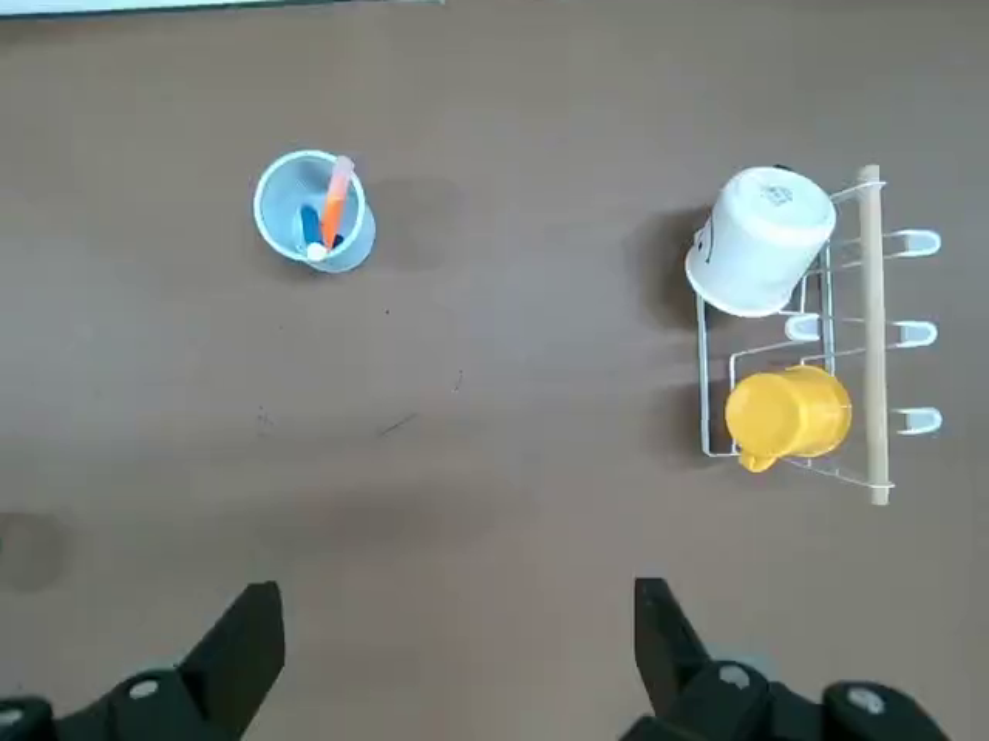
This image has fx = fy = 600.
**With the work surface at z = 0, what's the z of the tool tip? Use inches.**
17.2

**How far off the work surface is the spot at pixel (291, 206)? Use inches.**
2.0

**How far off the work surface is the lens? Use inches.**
23.2

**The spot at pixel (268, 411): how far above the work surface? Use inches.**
0.0

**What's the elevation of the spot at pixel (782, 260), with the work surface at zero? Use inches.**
5.7

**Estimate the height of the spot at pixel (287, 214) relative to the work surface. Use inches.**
2.1

